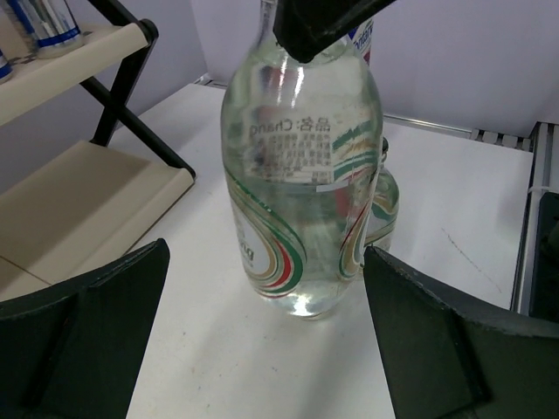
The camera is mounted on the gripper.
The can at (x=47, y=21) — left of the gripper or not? yep
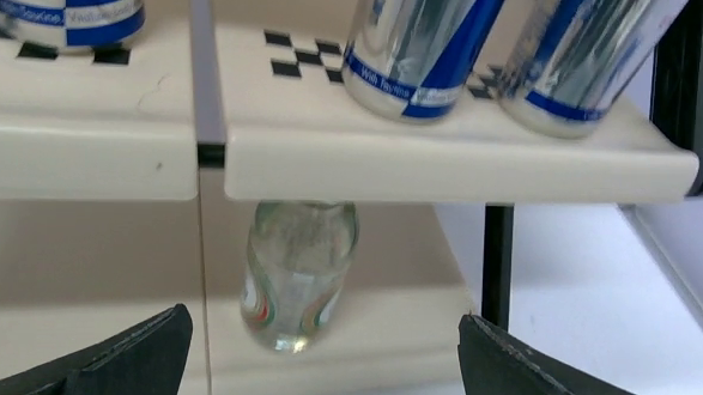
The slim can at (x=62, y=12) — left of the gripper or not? yep
